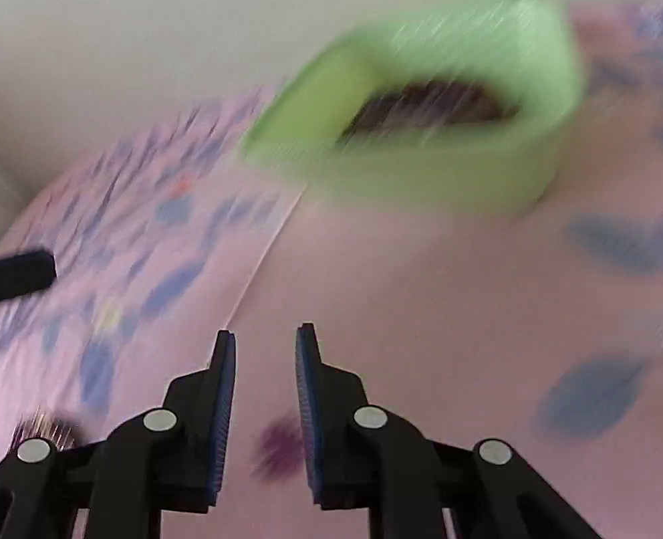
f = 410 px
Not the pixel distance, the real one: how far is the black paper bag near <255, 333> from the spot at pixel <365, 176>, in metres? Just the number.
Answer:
Black paper bag not visible
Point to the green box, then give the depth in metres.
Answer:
<428, 173>, 0.164 m
